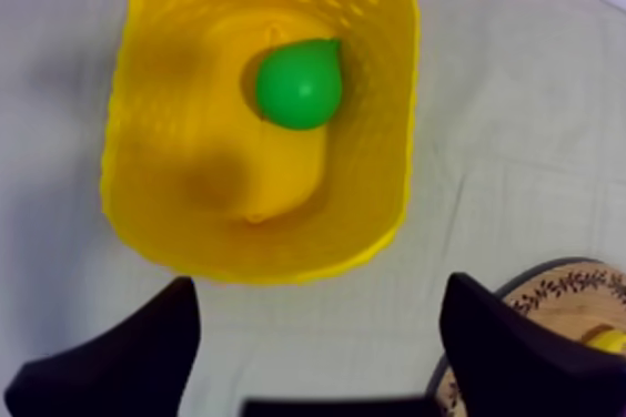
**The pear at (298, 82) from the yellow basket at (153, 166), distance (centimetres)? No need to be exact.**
Close to 12 centimetres.

